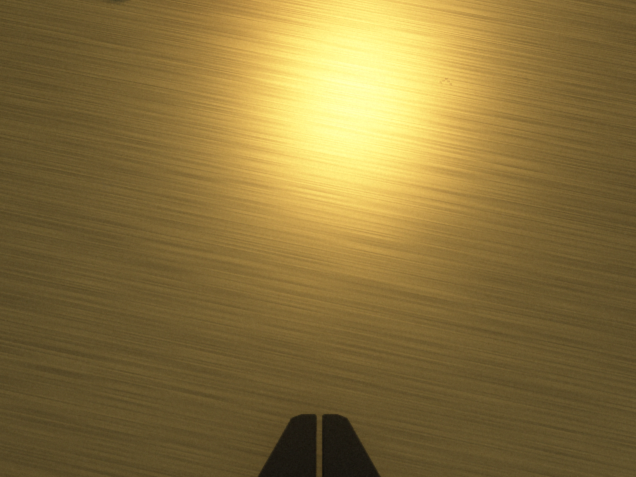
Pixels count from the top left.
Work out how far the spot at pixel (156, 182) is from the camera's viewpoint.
Looks like 0.147 m.

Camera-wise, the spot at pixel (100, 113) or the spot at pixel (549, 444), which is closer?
The spot at pixel (549, 444) is the nearer one.

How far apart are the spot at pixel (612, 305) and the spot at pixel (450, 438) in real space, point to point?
Best guess: 0.055 m.

